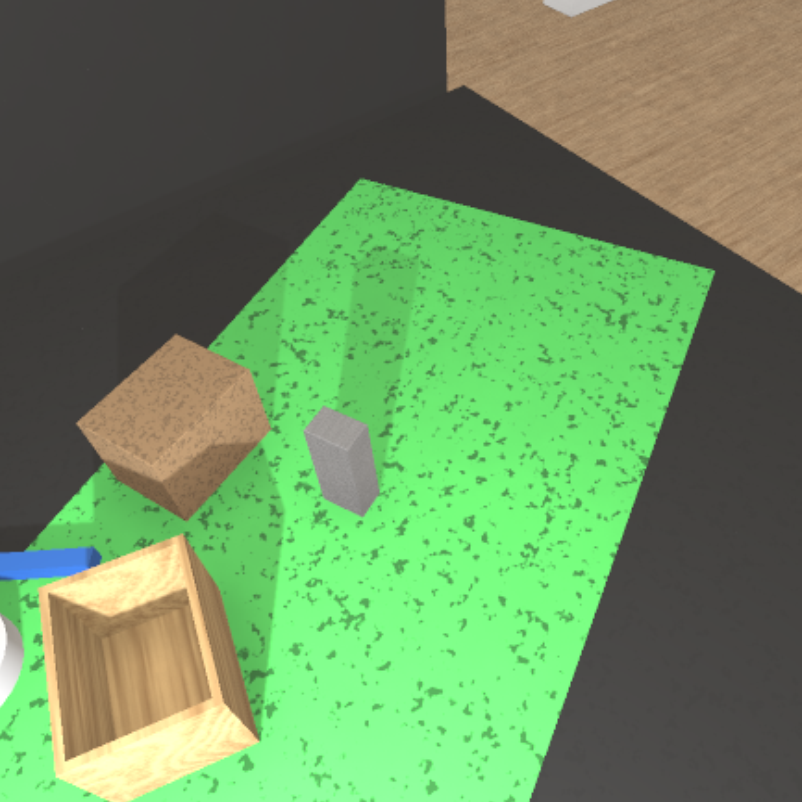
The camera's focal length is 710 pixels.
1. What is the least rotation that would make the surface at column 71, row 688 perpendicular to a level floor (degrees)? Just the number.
0
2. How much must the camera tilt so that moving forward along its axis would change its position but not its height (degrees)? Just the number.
51
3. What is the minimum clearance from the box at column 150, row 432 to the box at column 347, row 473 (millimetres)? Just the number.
80
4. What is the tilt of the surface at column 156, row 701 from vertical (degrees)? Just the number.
90
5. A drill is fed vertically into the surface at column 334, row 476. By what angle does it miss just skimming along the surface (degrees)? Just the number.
0
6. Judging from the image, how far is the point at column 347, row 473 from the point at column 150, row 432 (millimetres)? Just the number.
146
